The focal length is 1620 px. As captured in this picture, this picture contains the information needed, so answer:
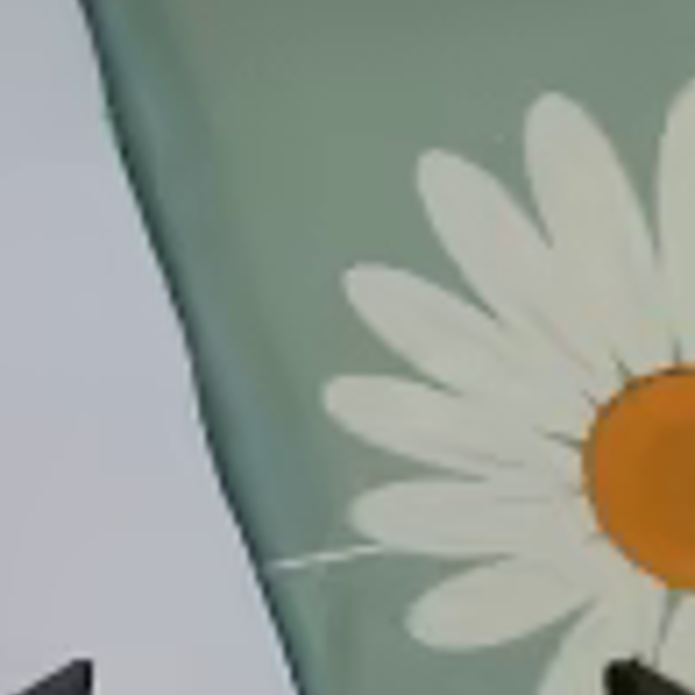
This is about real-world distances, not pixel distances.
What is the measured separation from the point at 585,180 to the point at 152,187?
70mm

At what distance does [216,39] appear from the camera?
0.798ft

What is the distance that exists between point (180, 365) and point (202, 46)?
5.6cm

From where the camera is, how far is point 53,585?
30.5 centimetres

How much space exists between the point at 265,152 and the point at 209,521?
72 millimetres

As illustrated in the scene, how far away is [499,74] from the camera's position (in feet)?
0.755

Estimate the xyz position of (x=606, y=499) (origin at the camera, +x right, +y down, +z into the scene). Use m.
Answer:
(0.041, 0.024, 0.255)

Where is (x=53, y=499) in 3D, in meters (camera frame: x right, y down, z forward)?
(-0.054, 0.028, 0.295)

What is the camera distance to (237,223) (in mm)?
256

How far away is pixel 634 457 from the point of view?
25.0 cm

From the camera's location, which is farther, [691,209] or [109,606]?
[109,606]

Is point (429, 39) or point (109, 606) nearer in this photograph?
point (429, 39)

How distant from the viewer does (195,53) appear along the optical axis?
246 millimetres

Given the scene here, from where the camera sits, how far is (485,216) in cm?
24.0

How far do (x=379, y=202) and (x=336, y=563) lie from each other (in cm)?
6.9

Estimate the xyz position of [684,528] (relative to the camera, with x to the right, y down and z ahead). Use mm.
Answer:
(52, 28, 253)

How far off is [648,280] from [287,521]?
0.262 feet

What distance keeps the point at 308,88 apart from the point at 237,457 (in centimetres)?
6.8

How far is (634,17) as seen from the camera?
0.722 feet

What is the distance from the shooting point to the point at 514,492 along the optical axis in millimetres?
260
